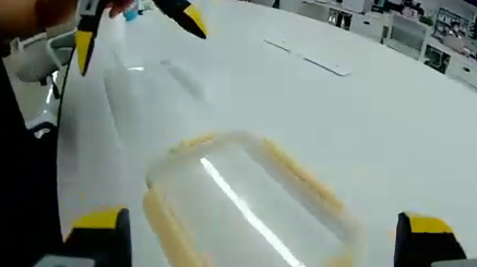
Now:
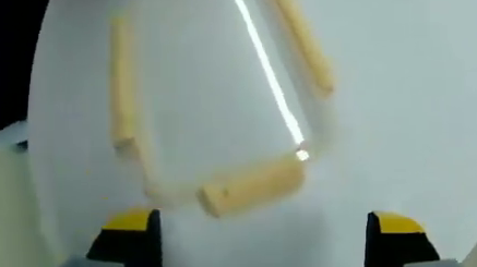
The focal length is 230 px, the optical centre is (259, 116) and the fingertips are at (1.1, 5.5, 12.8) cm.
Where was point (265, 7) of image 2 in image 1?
[268, 165]
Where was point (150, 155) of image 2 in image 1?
out of view
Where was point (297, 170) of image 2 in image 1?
[348, 263]
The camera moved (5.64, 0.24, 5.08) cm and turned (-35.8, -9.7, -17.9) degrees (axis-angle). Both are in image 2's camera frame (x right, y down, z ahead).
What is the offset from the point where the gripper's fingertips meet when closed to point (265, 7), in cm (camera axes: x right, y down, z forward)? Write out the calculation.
Match in image 1: (268, 165)
Lens distortion: small
Corrected for the turn = (268, 165) rotated by (35.8, 9.7, 17.9) degrees = (318, 24)
Disparity in x = 318 - 265 = 53 px
Pixels from centre = 318 - 259 = 59 px
Depth = (focal length * move right - pixels from centre * move ahead) / disparity = (230 * 5.64 - 59 * 5.08) / 53 = (1297.2 - 299.72) / 53 = 997.48 / 53 = 18.8 cm
Right of the camera ≈ 0.6 cm
Down from the camera ≈ -9.7 cm
Offset = (right, down, depth) - fingertips = (0.6, -9.7, 18.8) - (1.1, 5.5, 12.8) = (-0.5, -15.2, 6.0) cm
Is that point where the fingertips would close? no
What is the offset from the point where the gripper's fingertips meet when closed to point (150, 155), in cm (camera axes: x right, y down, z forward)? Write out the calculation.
Match in image 1: out of view, so can't triangulate
Depth by eye ≈ 14.3 cm
Right of the camera ≈ -7.5 cm
Down from the camera ≈ 2.7 cm
Offset = (right, down, depth) - fingertips = (-7.5, 2.7, 14.3) - (1.1, 5.5, 12.8) = (-8.6, -2.8, 1.5) cm
Is that point where the fingertips would close? no
